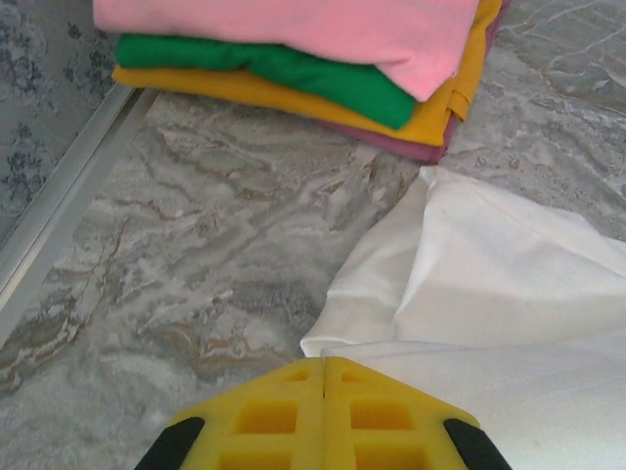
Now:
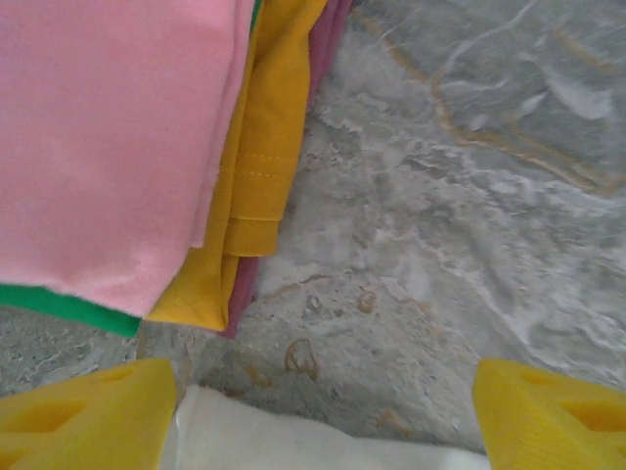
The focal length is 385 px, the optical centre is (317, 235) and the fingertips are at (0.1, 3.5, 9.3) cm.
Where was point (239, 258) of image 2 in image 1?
[451, 113]
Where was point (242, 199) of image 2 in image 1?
[459, 81]
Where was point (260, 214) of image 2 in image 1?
[465, 93]
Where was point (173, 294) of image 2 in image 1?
[421, 115]
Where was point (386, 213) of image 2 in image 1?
[522, 123]
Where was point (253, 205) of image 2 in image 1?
[463, 87]
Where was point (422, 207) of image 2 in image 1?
[543, 122]
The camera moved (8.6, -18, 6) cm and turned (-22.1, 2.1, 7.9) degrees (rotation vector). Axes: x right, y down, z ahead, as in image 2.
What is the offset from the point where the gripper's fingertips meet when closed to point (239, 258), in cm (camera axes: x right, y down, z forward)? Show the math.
In image 1: (451, 113)
Lens distortion: small
With the camera's turn undone = (451, 113) rotated by (22.1, -2.1, -7.9) degrees = (432, -104)
Disparity in y = -104 − 258 = -362 px
Pixels from centre = -104 − 235 = -339 px
Depth = (focal length × move down − pixels from centre × move ahead) / disparity = (385 × (-18) − (-339) × 6) / (-362) = (-6930 − (-2034)) / (-362) = -4896 / (-362) = 13.5 cm
Right of the camera = (x − centre x) × depth / focal length = (239 − 317) × 13.5 / 385 = -2.7 cm
Down from the camera = (y − centre y) × depth / focal length = (258 − 235) × 13.5 / 385 = 0.8 cm
From the fingertips = (right, down, depth) − fingertips = (-2.7, 0.8, 13.5) − (0.1, 3.5, 9.3) = (-2.8, -2.7, 4.2) cm
Would the fingertips close on that exact spot? no
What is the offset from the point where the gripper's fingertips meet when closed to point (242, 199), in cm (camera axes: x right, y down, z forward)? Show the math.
In image 1: (459, 81)
Lens distortion: small
With the camera's turn undone = (459, 81) rotated by (22.1, -2.1, -7.9) degrees = (442, -156)
Disparity in y = -156 − 199 = -355 px
Pixels from centre = -156 − 235 = -391 px
Depth = (focal length × move down − pixels from centre × move ahead) / disparity = (385 × (-18) − (-391) × 6) / (-355) = (-6930 − (-2346)) / (-355) = -4584 / (-355) = 12.9 cm
Right of the camera = (x − centre x) × depth / focal length = (242 − 317) × 12.9 / 385 = -2.5 cm
Down from the camera = (y − centre y) × depth / focal length = (199 − 235) × 12.9 / 385 = -1.2 cm
From the fingertips = (right, down, depth) − fingertips = (-2.5, -1.2, 12.9) − (0.1, 3.5, 9.3) = (-2.6, -4.7, 3.6) cm
Would the fingertips close on that exact spot? no
